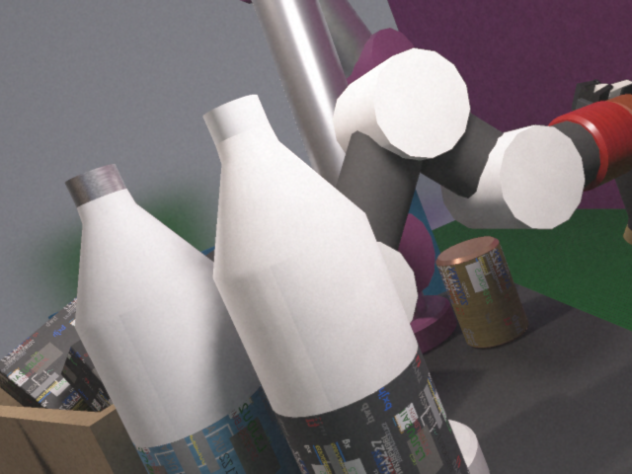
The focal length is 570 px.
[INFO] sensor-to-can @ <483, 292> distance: 60.6 centimeters
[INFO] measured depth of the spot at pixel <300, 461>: 30.1 centimeters
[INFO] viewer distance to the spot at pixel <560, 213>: 40.0 centimeters
